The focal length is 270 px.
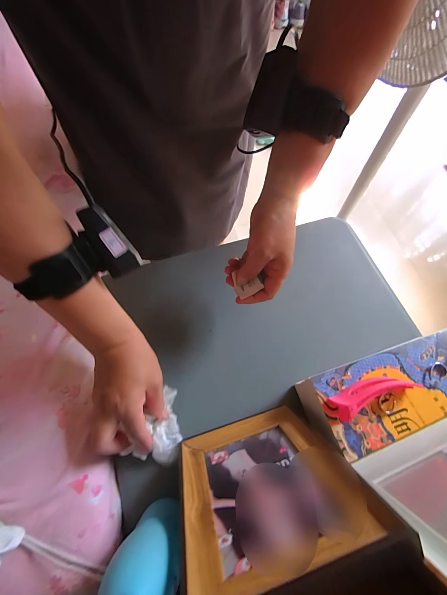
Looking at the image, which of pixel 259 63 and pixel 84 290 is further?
pixel 259 63

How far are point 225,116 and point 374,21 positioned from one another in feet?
0.939

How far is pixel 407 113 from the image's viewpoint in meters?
0.542

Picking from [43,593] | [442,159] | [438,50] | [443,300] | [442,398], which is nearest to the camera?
[43,593]

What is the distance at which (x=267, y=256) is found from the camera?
0.304 metres

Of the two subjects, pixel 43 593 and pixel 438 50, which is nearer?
pixel 43 593

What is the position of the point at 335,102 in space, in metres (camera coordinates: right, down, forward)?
(0.108, -0.188, 0.260)

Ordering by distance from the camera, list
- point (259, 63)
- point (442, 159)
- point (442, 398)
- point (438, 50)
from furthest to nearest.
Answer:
point (442, 159)
point (259, 63)
point (438, 50)
point (442, 398)

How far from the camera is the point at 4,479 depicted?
11.48 inches

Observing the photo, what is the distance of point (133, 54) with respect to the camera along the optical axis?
1.136ft

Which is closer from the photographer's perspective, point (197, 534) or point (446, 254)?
point (197, 534)

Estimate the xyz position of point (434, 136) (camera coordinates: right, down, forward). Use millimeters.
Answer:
(1153, -880, 1476)

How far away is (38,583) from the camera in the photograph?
0.255 m

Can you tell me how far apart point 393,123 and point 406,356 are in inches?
20.46

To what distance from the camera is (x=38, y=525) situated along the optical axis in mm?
276

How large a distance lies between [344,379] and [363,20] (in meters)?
0.349

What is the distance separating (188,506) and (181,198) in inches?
20.99

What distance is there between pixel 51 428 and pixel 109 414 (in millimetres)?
90

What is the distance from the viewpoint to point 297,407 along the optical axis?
0.364 metres

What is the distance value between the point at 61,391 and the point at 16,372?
0.068 metres

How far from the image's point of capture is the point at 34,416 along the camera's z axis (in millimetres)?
316

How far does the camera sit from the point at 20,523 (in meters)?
0.275

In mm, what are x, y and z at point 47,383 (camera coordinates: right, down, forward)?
(-216, 106, 332)
